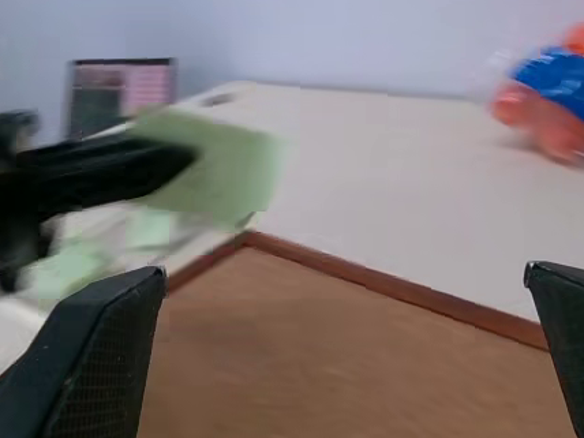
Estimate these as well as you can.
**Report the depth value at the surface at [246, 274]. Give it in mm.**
374 mm

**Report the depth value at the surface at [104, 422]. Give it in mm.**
70 mm

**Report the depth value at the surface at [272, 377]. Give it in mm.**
281 mm

